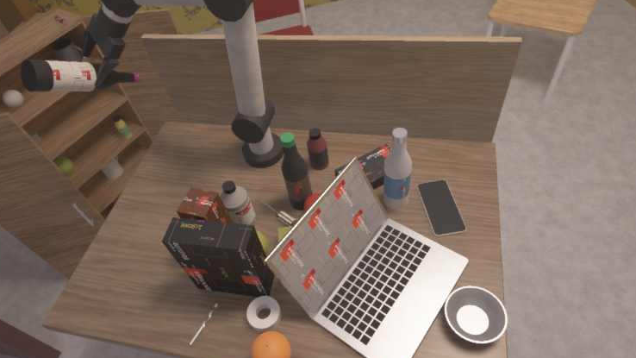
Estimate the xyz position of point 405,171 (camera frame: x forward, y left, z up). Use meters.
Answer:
(0.922, -0.191, 0.016)

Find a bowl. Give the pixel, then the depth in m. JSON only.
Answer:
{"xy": [476, 314], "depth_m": 0.842}

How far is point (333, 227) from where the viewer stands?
883 mm

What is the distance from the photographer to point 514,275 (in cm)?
177.4

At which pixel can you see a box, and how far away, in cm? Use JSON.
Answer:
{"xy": [220, 256], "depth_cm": 79.1}

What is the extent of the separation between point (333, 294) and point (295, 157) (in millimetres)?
309

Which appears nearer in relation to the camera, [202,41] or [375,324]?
[375,324]

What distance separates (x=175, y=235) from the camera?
79.0 cm

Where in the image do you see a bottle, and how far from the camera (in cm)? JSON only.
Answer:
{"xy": [317, 150], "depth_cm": 107.5}

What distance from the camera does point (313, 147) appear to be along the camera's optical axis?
3.516ft

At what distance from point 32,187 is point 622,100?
2864 millimetres

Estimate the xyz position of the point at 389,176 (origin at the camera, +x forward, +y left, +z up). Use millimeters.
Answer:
(945, -160, 5)

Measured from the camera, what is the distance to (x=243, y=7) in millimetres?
789

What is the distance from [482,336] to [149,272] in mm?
747

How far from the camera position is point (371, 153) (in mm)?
1104

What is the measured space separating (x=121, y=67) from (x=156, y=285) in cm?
117.4

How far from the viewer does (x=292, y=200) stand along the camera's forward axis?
1.034 metres

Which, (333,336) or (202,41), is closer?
(333,336)

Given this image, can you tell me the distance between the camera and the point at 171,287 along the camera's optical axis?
0.957 m
